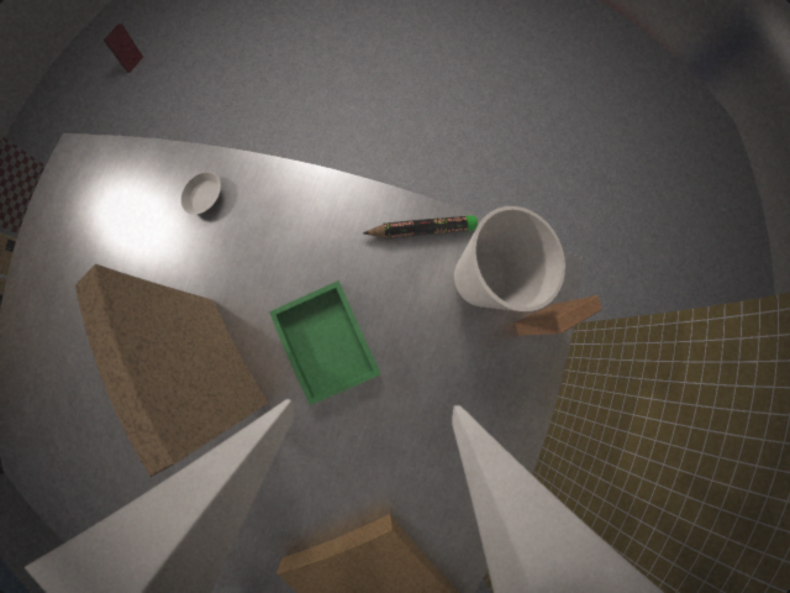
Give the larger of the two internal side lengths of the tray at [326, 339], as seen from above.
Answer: 3 inches.
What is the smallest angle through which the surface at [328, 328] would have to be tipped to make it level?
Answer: 0°.
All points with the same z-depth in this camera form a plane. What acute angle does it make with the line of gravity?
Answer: 80°.
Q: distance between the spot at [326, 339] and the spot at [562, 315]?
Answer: 8 inches.
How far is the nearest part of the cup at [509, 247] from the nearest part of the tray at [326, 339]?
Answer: 4 inches.
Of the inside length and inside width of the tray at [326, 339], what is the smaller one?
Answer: 2 inches.
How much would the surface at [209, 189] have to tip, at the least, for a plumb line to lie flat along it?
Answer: 89°.
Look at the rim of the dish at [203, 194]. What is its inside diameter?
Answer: 2 inches.
